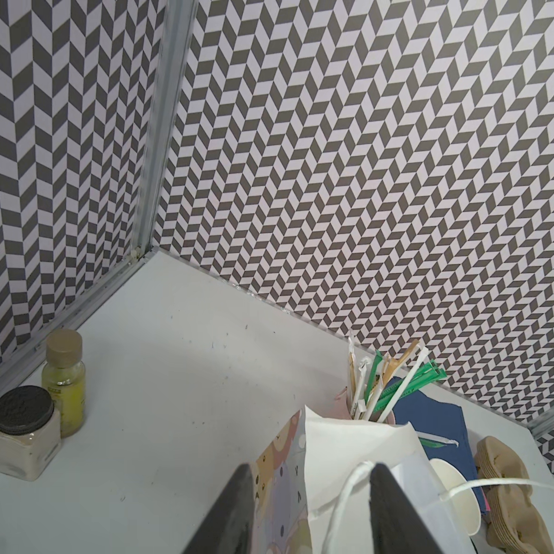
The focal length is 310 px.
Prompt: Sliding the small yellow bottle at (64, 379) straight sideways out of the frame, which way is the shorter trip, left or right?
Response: left

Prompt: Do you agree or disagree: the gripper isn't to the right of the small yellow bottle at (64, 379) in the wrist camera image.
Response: disagree

